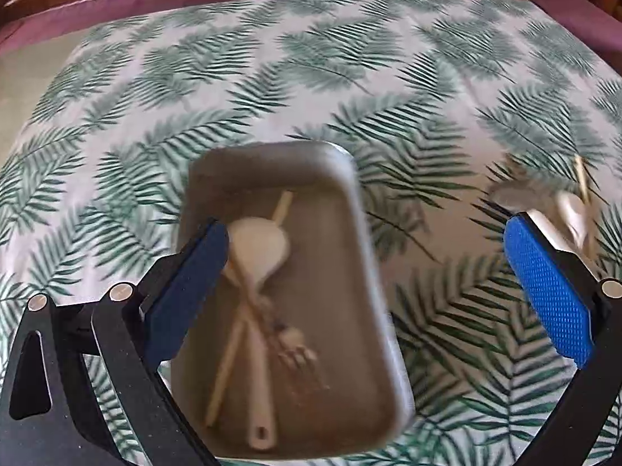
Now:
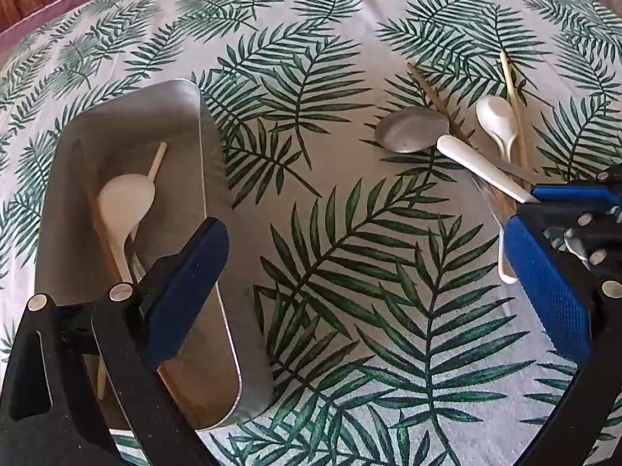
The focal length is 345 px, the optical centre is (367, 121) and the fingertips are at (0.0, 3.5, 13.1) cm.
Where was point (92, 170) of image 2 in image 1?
[207, 204]
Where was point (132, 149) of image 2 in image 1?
[249, 190]
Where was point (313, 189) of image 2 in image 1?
[431, 256]
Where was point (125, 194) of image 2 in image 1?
[256, 237]
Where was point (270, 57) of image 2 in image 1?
[384, 125]
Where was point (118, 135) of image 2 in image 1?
[245, 177]
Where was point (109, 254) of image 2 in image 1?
[244, 292]
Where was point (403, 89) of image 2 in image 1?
[501, 177]
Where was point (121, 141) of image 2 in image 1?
[245, 182]
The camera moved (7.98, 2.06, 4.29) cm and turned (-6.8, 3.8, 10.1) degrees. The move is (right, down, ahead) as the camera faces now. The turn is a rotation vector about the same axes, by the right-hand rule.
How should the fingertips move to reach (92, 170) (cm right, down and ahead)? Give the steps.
Match in image 1: (207, 204)
Lens distortion: too large to triangulate
Depth ≈ 19.4 cm
Right of the camera ≈ -20.5 cm
Down from the camera ≈ 3.6 cm
From the fingertips = (right, down, depth) - fingertips = (-20.5, 3.6, 19.4) - (0.0, 3.5, 13.1) = (-20.5, 0.1, 6.3) cm
Between the fingers? no
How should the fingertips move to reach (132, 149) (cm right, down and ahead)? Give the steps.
Match in image 1: (249, 190)
Lens distortion: too large to triangulate
Depth ≈ 22.0 cm
Right of the camera ≈ -18.1 cm
Down from the camera ≈ 2.1 cm
From the fingertips = (right, down, depth) - fingertips = (-18.1, 2.1, 22.0) - (0.0, 3.5, 13.1) = (-18.1, -1.4, 8.9) cm
Between the fingers? no
